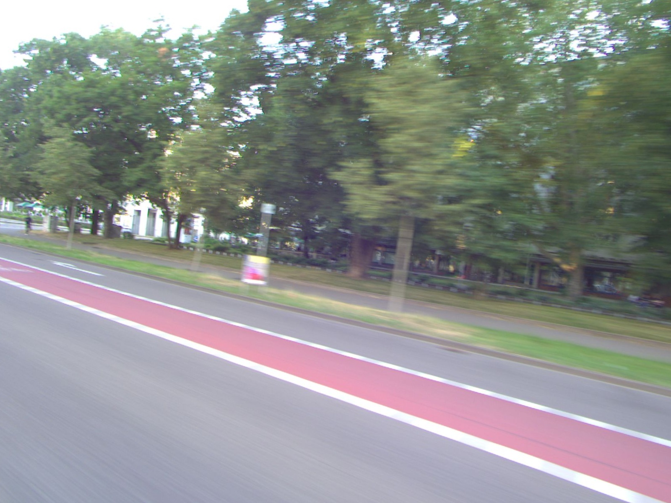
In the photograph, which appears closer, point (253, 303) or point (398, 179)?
point (398, 179)

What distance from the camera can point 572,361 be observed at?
320 inches

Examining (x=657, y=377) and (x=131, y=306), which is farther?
(x=131, y=306)

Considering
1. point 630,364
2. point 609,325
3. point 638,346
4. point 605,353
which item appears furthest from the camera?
point 609,325

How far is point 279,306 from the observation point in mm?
11961

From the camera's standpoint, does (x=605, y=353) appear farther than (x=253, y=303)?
No

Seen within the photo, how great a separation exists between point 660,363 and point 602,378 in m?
2.79

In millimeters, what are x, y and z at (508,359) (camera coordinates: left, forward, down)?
(-3543, 8401, 2136)

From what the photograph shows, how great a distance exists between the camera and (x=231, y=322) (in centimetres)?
855

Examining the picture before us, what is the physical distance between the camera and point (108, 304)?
29.0ft

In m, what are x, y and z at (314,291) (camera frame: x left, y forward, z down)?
(0.83, 16.64, 1.56)

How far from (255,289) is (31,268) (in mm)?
7422

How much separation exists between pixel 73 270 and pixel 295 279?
8.80 meters

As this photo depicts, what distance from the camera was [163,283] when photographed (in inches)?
574

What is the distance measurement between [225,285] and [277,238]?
7.88 metres

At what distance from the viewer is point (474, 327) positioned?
1159 centimetres

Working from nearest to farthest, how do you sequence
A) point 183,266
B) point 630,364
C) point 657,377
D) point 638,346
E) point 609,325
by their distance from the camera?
point 657,377 → point 630,364 → point 638,346 → point 609,325 → point 183,266

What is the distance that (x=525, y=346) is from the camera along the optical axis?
9.05 meters

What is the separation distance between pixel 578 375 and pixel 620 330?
21.8 ft

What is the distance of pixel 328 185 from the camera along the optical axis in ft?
63.1

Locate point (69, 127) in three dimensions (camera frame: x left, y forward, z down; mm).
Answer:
(14868, 23411, -6643)

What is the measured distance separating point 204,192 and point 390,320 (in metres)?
8.94

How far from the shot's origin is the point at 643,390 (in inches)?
282
